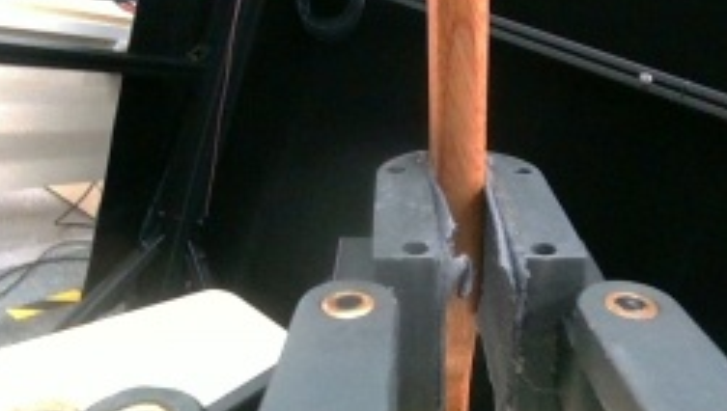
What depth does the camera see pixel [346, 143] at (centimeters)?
141.8 cm
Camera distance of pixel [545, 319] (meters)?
0.077 m
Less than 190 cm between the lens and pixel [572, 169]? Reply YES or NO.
YES
